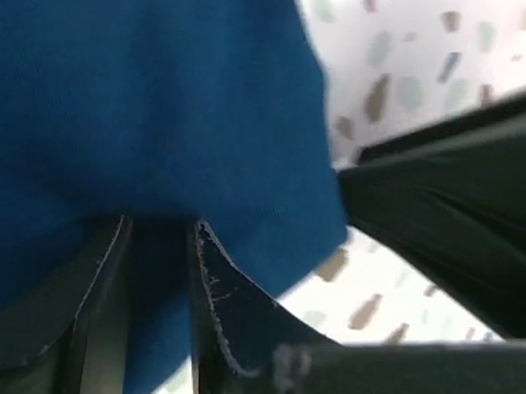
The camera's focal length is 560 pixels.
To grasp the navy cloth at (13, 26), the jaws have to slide left.
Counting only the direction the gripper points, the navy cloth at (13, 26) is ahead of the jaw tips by 2.0 cm.
